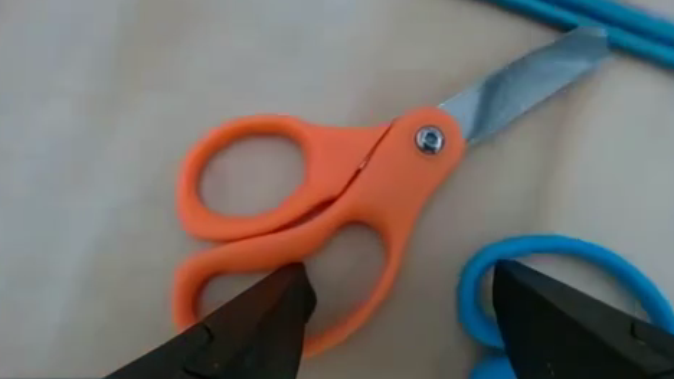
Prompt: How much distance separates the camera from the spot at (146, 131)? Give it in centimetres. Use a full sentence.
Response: The z-distance from the camera to the spot at (146, 131) is 10.4 centimetres.

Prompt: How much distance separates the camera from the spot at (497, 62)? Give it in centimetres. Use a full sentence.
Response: The z-distance from the camera to the spot at (497, 62) is 10.8 centimetres.

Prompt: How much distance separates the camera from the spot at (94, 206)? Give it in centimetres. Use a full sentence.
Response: The z-distance from the camera to the spot at (94, 206) is 10.4 centimetres.

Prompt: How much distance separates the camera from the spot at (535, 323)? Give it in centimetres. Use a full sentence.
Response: The z-distance from the camera to the spot at (535, 323) is 8.4 centimetres.

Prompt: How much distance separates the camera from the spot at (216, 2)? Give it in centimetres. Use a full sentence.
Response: The z-distance from the camera to the spot at (216, 2) is 10.9 centimetres.

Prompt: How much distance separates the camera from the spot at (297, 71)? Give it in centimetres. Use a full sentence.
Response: The z-distance from the camera to the spot at (297, 71) is 10.6 centimetres.

